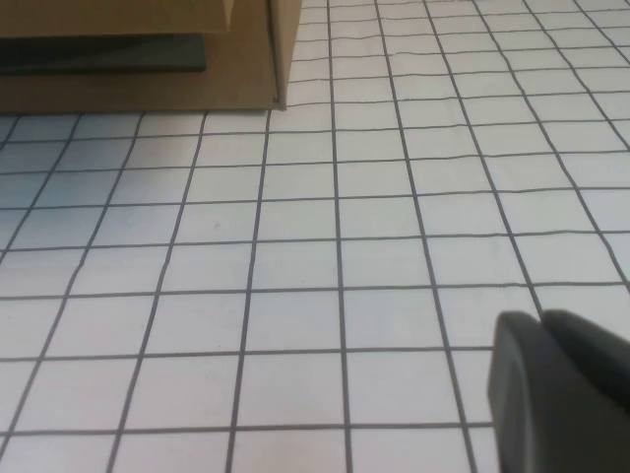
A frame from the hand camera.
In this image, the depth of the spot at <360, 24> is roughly 57.6 centimetres.
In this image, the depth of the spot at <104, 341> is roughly 29.2 centimetres.
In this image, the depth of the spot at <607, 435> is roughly 7.3 centimetres.
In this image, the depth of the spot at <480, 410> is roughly 25.5 centimetres.
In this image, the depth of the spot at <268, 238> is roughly 34.3 centimetres.
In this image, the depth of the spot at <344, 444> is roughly 24.5 centimetres.
